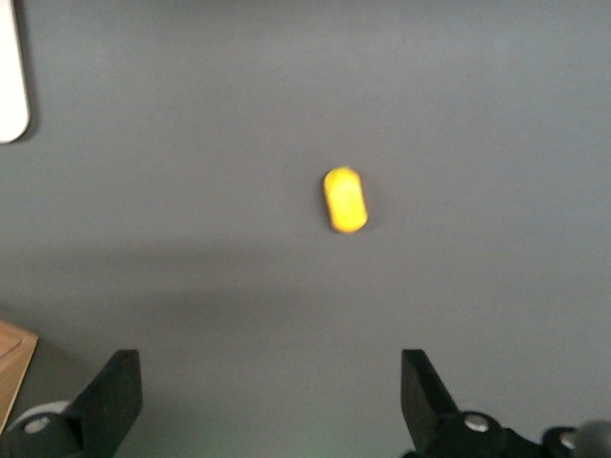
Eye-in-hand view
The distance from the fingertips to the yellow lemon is 0.40m.
